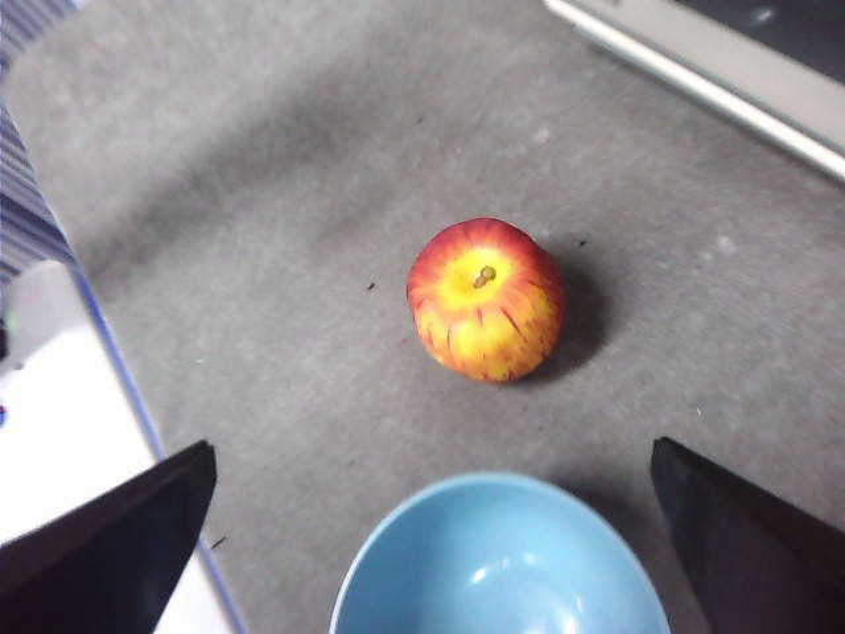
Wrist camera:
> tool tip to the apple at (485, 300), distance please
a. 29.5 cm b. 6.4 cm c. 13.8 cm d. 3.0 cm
c. 13.8 cm
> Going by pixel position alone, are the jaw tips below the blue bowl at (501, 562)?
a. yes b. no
b. no
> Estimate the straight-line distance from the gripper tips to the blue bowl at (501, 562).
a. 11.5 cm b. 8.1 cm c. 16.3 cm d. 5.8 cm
c. 16.3 cm
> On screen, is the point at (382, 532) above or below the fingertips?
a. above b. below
b. below
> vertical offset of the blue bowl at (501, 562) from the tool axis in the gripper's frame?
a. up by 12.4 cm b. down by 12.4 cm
b. down by 12.4 cm
